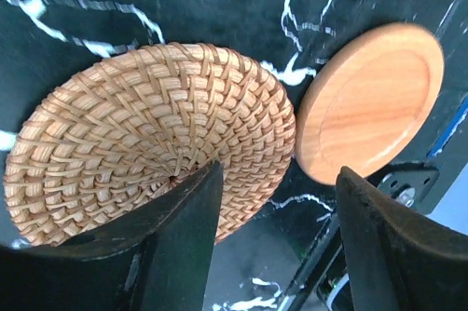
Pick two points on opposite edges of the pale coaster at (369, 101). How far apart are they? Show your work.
Actual span ~ 8.8 cm
Edge pixels: (302, 169), (434, 37)
Apparent span = sqrt((434 - 302)**2 + (169 - 37)**2) = 187 px
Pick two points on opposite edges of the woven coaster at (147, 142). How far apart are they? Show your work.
Actual span ~ 9.9 cm
Edge pixels: (13, 146), (295, 141)
Apparent span = sqrt((295 - 13)**2 + (146 - 141)**2) = 282 px
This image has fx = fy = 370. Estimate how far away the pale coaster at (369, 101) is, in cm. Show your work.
Distance = focal length * actual span / apparent span = 370 * 8.8 / 187 = 17.4 cm
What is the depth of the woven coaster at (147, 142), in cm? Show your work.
Distance = focal length * actual span / apparent span = 370 * 9.9 / 282 = 13.0 cm
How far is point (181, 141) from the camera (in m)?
0.131
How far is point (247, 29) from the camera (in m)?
0.127
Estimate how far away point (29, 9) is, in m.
0.092
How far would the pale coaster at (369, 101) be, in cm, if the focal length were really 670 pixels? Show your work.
Distance = focal length * actual span / apparent span = 670 * 8.8 / 187 = 31.5 cm
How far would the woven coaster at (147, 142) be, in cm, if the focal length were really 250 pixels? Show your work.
Distance = focal length * actual span / apparent span = 250 * 9.9 / 282 = 8.8 cm
